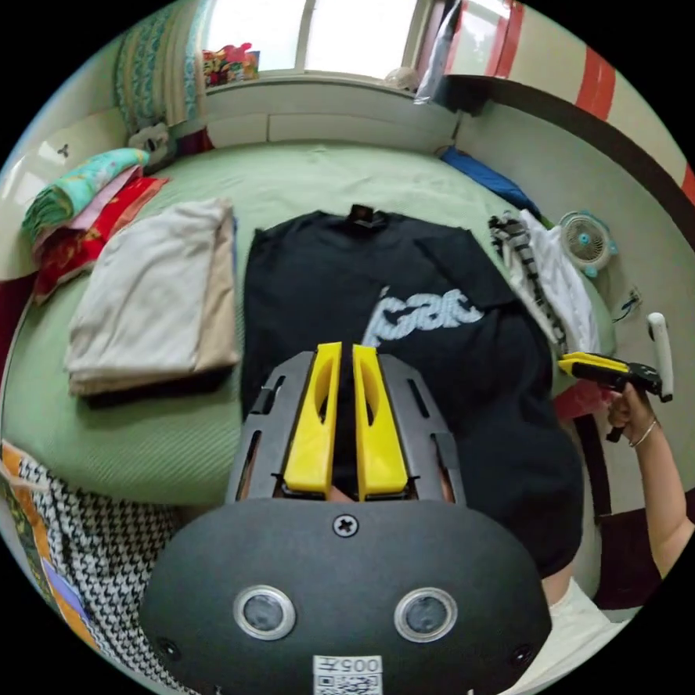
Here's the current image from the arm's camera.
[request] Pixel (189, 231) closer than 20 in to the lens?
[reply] Yes.
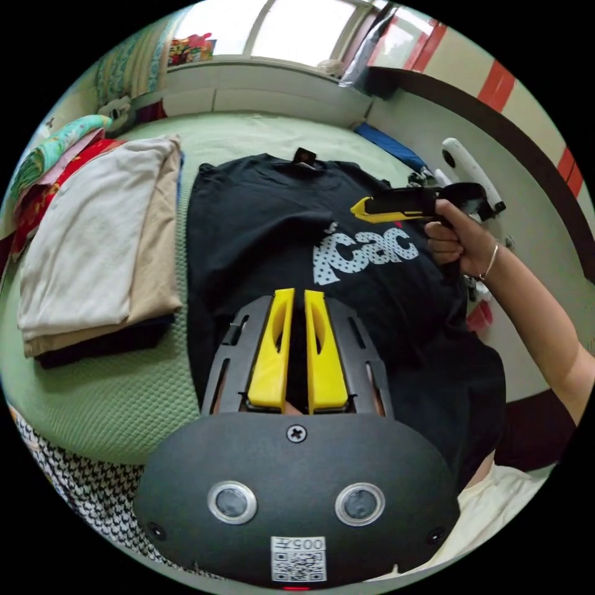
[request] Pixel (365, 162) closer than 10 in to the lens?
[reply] No.
